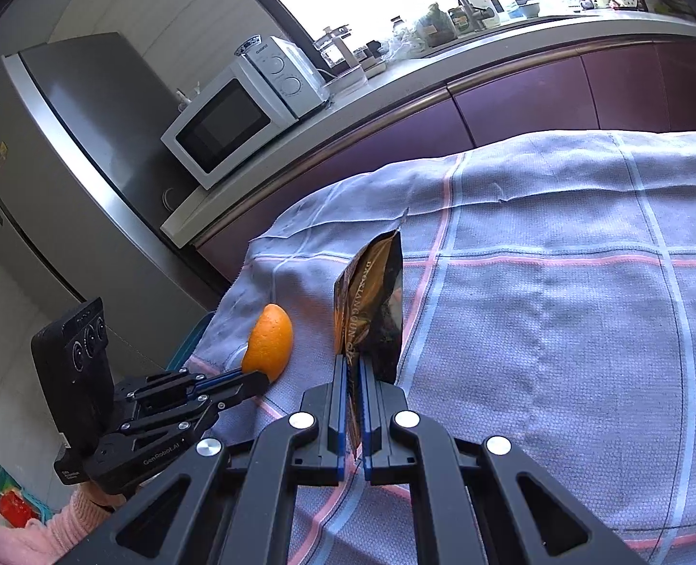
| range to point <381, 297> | 11.8 centimeters |
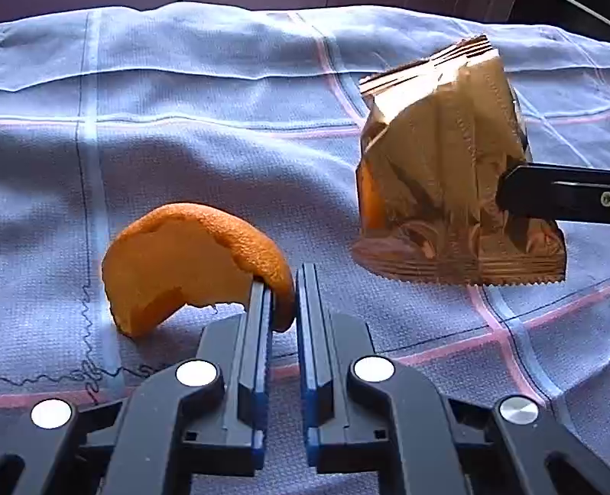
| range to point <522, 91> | 36.2 centimeters |
